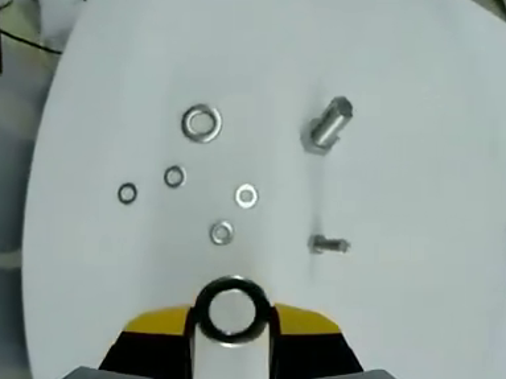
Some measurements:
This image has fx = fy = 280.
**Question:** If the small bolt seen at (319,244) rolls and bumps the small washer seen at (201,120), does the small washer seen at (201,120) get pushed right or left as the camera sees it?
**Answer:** left

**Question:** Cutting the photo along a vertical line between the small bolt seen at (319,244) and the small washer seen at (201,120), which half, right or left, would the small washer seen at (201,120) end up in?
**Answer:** left

